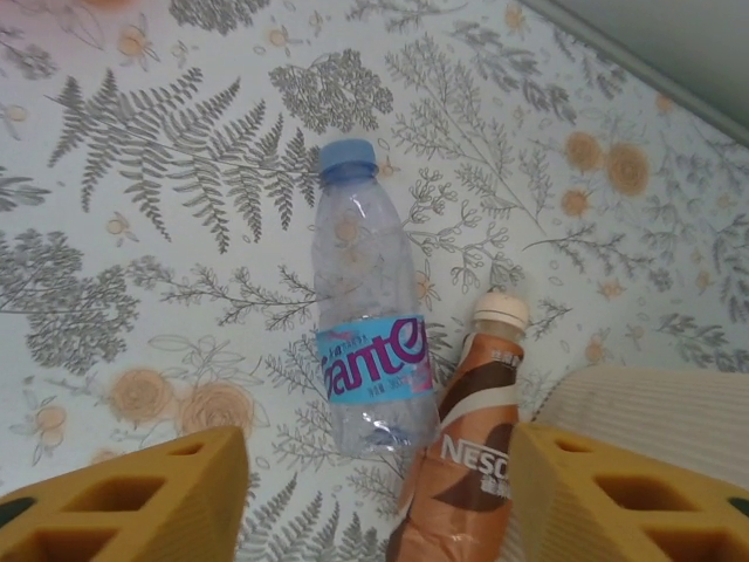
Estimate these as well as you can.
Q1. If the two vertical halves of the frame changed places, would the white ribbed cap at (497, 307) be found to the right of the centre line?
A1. no

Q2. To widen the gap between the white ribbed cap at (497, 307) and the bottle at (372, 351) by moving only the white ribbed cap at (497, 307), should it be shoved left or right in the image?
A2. right

